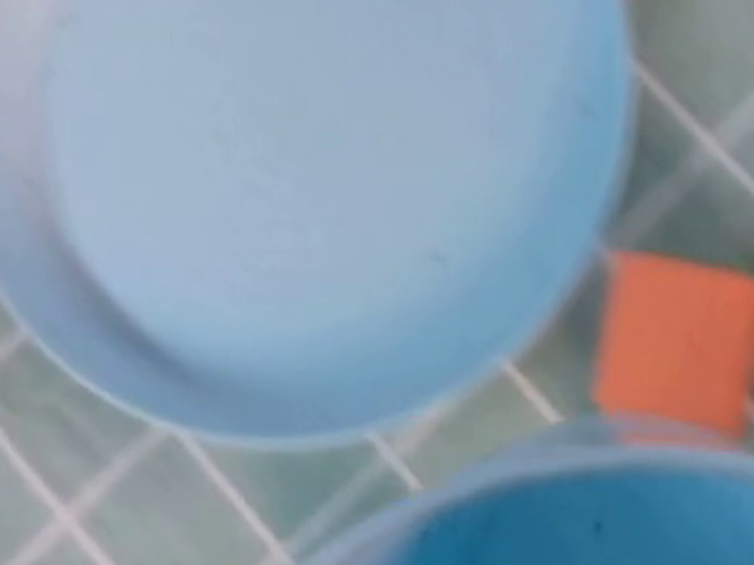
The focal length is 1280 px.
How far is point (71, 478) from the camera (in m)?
0.377
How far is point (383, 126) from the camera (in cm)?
37.6
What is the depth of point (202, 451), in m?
0.373
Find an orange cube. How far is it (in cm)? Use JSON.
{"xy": [682, 340], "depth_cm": 32.2}
